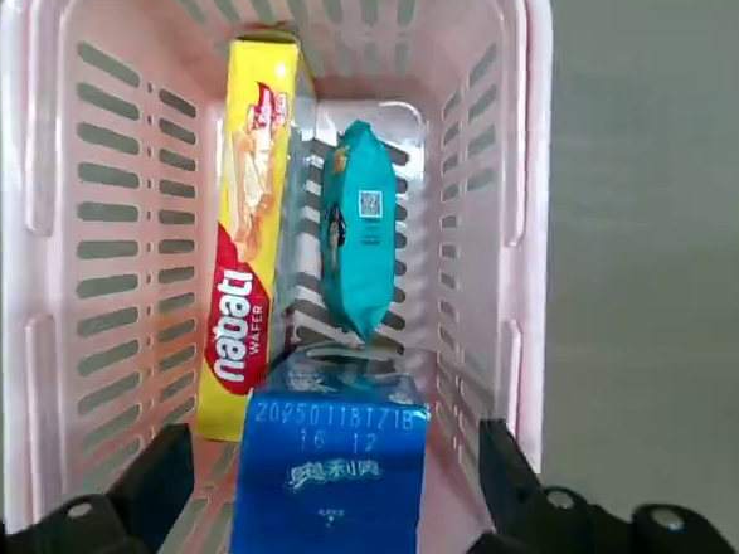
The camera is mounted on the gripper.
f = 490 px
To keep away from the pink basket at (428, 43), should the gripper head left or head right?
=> left
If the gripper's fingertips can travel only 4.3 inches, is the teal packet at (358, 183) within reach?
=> No
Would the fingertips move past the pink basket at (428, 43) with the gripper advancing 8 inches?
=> Yes
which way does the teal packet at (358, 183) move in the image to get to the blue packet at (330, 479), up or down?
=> down
